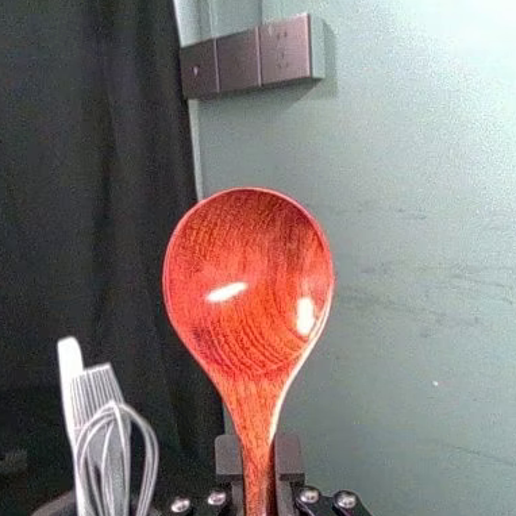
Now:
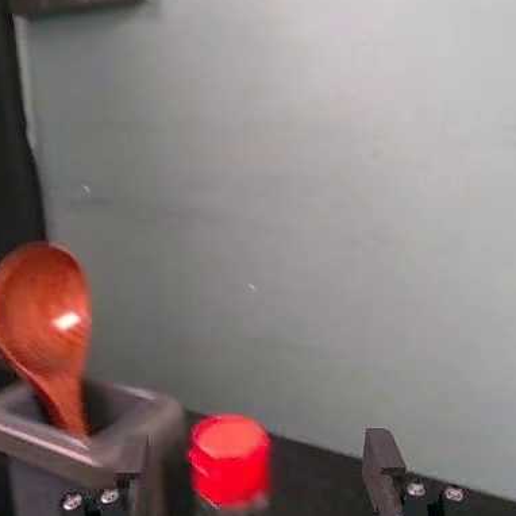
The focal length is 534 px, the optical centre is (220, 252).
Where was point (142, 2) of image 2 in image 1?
[317, 81]
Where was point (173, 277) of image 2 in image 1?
[345, 363]
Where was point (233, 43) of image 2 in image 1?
[418, 122]
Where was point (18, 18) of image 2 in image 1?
[191, 101]
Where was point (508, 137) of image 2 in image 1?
out of view
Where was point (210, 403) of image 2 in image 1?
[383, 501]
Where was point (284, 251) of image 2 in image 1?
[477, 349]
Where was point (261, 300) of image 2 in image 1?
[448, 399]
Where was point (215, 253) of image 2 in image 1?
[394, 342]
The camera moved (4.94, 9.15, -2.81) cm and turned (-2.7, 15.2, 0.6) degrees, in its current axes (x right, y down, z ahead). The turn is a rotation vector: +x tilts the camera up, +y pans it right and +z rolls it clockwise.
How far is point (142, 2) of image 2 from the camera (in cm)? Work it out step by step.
In image 1: (317, 81)
Lens distortion: small
With the camera's turn undone = (317, 81) rotated by (2.7, -15.2, -0.6) degrees = (173, 55)
Parallax in y = 55 - 2 = 53 px
Pixels from centre = 55 - 252 = -197 px
Depth = (focal length * move down - pixels from centre * move ahead) / parallax = (534 * 9.15 - (-197) * (-2.81)) / 53 = (4886.1 - 553.57) / 53 = 4332.53 / 53 = 81.7 cm
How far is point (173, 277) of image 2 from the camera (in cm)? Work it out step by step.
In image 1: (345, 363)
Lens distortion: small
With the camera's turn undone = (345, 363) rotated by (2.7, -15.2, -0.6) degrees = (202, 334)
Parallax in y = 334 - 277 = 57 px
Pixels from centre = 334 - 252 = 82 px
Depth = (focal length * move down - pixels from centre * move ahead) / parallax = (534 * 9.15 - 82 * (-2.81)) / 57 = (4886.1 - (-230.42)) / 57 = 5116.52 / 57 = 89.8 cm
